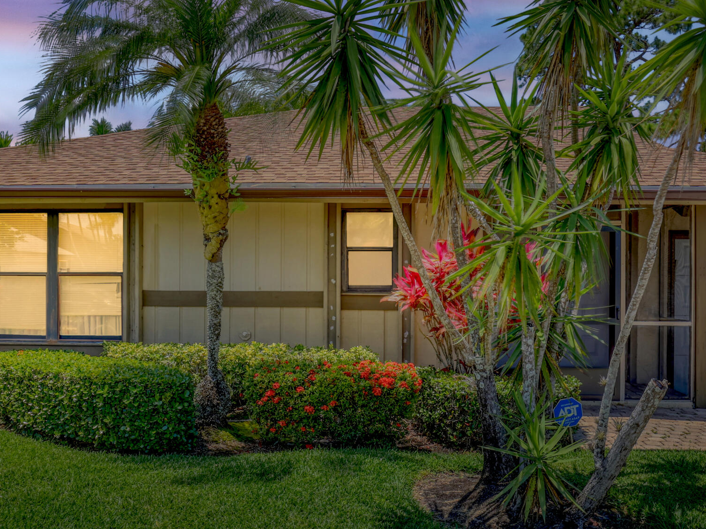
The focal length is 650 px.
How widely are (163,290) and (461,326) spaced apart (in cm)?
505

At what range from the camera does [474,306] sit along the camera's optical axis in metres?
4.50

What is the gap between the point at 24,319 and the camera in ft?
33.0

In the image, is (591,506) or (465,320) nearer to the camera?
(591,506)

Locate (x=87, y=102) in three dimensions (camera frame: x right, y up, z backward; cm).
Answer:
(-327, 198, -820)

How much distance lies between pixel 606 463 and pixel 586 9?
3249 millimetres

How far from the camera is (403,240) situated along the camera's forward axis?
956 cm

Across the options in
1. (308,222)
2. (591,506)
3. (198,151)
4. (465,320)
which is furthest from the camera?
(308,222)

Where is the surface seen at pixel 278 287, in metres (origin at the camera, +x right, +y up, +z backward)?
(-1.10, -0.35, -9.76)

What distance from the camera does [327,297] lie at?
9626 millimetres

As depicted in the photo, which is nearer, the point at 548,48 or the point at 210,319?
the point at 548,48

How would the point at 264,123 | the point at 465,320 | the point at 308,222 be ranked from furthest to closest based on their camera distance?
the point at 264,123 > the point at 308,222 > the point at 465,320

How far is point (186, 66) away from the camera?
808 centimetres

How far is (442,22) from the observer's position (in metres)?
5.23

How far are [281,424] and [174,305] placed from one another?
3.72m

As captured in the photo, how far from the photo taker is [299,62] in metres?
5.22

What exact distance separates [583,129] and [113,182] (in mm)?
6293

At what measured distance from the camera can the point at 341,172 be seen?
9.59 meters

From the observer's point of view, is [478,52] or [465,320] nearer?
[478,52]

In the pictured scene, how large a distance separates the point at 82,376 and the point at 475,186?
5830mm

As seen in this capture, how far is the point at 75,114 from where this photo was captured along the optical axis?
825 cm

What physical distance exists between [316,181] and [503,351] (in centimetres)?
397

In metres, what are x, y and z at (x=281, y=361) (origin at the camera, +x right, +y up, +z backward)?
(-0.78, -1.08, -7.22)
